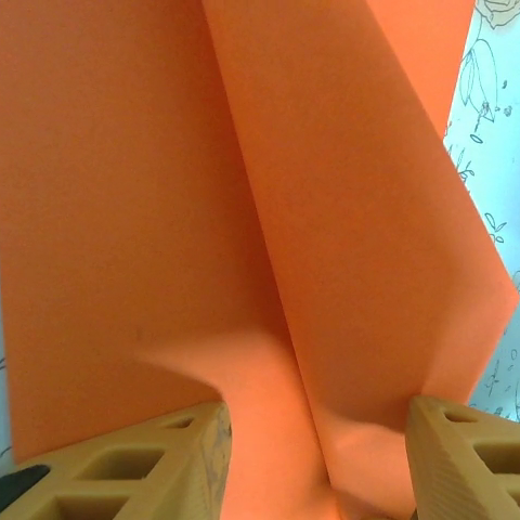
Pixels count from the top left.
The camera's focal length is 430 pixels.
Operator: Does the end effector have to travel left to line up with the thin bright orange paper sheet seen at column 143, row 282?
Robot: yes
